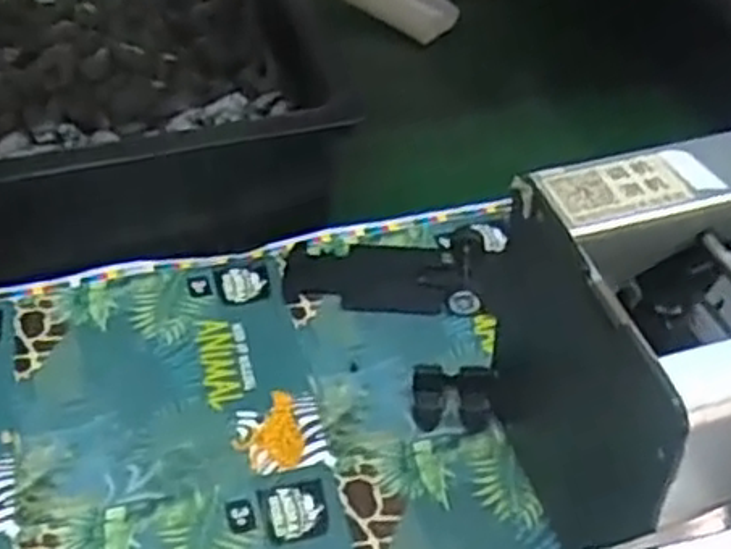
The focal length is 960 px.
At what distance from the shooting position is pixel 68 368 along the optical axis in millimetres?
486

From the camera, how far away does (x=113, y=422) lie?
462 millimetres

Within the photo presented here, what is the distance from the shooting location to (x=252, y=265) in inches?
21.20

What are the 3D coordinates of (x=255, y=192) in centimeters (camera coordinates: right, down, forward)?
(-6.7, -5.0, 58.9)

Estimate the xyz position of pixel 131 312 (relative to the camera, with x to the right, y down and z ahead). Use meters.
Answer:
(-0.124, 0.020, 0.513)

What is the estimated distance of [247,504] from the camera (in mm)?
428

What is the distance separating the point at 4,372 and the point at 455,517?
23.7 cm

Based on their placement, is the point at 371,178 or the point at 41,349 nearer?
the point at 41,349

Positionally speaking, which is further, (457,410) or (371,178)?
(371,178)

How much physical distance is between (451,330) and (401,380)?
42mm

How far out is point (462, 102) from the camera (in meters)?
0.710

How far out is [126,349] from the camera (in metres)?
0.492

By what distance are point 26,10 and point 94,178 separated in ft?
0.591

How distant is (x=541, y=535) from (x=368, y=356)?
0.417ft

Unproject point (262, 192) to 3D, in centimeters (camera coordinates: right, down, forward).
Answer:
(-6.3, -5.0, 59.0)

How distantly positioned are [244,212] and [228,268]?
6.5 cm

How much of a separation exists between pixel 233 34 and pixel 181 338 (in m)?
0.225

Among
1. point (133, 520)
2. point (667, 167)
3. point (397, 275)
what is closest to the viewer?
point (667, 167)

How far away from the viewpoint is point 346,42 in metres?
0.716

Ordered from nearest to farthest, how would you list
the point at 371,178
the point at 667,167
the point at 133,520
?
1. the point at 667,167
2. the point at 133,520
3. the point at 371,178

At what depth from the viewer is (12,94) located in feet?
1.907

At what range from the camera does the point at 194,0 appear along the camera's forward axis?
65.5 cm

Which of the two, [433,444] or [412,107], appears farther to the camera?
[412,107]
